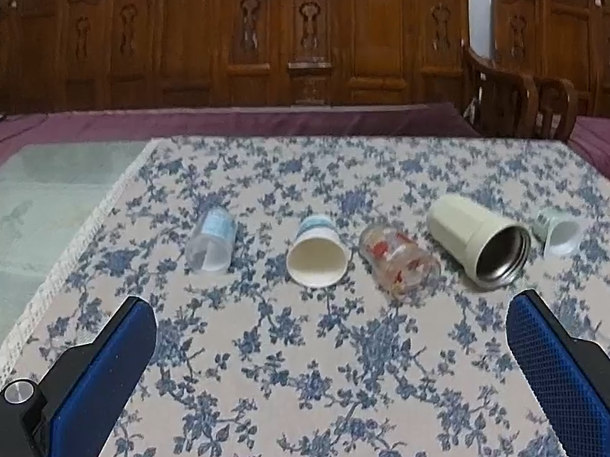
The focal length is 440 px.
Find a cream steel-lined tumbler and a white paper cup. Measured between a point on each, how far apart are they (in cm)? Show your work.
Cream steel-lined tumbler: at (478, 239), depth: about 48.7 cm
White paper cup: at (318, 254), depth: about 50.8 cm
Difference in the image plane: about 18.7 cm
Depth difference = 50.8 - 48.7 = 2.1 cm
Distance = sqrt(difference in the image plane^2 + depth difference^2) = sqrt(18.7^2 + 2.1^2) = 18.8 cm
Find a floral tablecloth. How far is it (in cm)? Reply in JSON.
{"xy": [334, 403], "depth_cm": 36.4}
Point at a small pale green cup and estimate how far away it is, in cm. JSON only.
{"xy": [556, 232], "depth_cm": 56.0}
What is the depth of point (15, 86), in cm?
151.4
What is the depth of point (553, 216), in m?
0.58
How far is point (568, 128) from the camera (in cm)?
106.3
